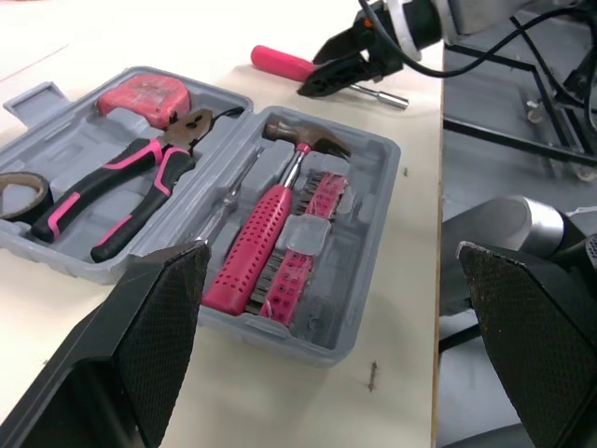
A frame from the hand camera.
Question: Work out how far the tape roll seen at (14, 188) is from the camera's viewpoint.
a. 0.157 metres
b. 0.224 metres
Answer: b

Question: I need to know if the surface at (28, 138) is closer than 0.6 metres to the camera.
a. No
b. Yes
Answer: b

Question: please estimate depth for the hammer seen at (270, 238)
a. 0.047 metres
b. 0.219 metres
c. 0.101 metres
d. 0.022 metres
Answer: b

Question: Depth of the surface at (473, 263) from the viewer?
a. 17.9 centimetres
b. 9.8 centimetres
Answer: b

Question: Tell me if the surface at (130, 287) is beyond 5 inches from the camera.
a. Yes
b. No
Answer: b

